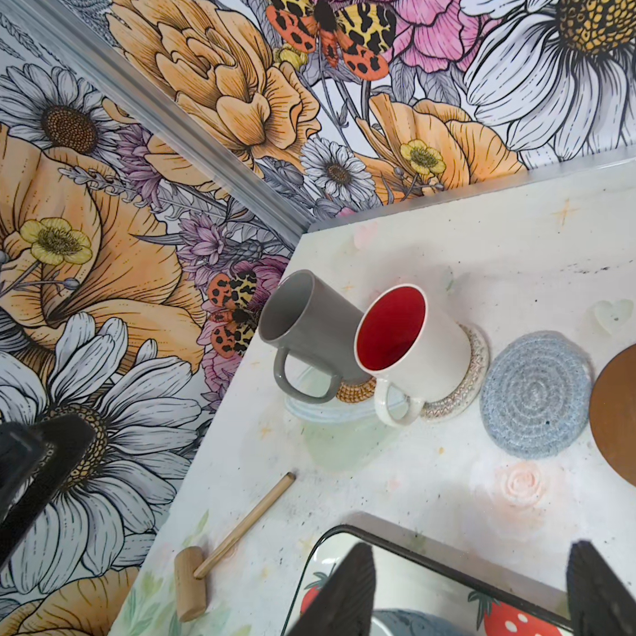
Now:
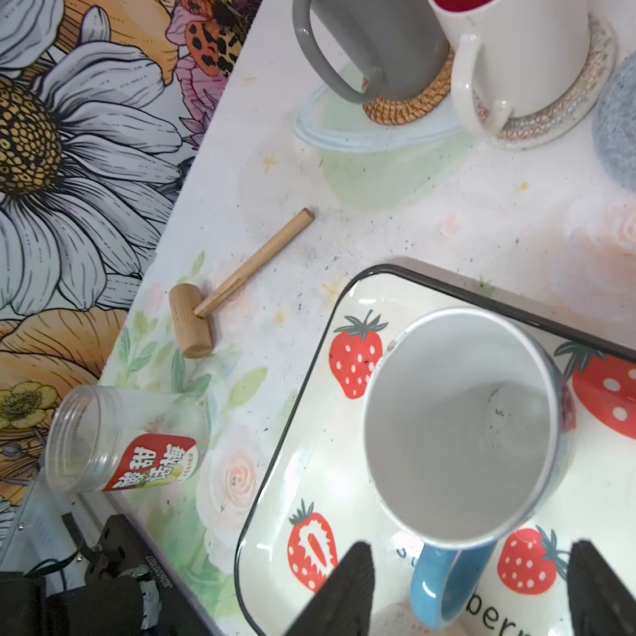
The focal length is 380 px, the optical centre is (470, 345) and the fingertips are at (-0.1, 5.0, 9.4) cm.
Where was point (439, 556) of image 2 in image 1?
out of view
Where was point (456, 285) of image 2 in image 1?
[395, 540]
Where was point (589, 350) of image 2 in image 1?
[488, 598]
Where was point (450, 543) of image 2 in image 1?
out of view
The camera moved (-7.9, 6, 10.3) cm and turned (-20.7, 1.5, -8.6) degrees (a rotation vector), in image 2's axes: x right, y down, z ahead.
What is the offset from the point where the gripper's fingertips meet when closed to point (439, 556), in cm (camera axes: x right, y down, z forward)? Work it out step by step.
In image 1: out of view, so can't triangulate
Estimated depth: about 15.1 cm
Right of the camera: about -1.2 cm
Down from the camera: about 7.8 cm
From the fingertips = (right, down, depth) - fingertips = (-1.2, 7.8, 15.1) - (-0.1, 5.0, 9.4) = (-1.1, 2.8, 5.7) cm
Between the fingers? no
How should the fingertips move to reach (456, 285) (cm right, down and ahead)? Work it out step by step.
In image 1: (395, 540)
Lens distortion: small, but non-square pixels can throw off triangulation
Estimated depth: about 25.9 cm
Right of the camera: about -0.9 cm
Down from the camera: about -3.8 cm
From the fingertips = (right, down, depth) - fingertips = (-0.9, -3.8, 25.9) - (-0.1, 5.0, 9.4) = (-0.8, -8.8, 16.5) cm
Between the fingers? no
